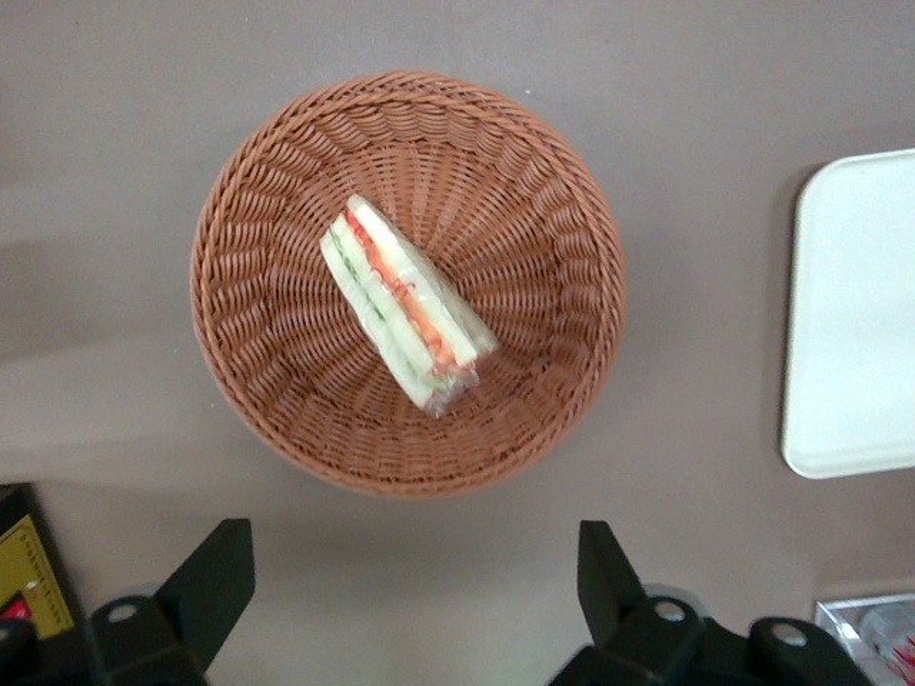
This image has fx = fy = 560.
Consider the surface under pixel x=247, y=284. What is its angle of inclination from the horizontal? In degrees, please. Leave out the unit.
61
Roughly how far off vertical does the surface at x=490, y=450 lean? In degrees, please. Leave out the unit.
32
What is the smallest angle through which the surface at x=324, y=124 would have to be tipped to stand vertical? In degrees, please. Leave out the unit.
28
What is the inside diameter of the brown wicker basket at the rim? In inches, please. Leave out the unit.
10.8
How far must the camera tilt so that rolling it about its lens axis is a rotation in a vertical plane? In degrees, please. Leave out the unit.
73
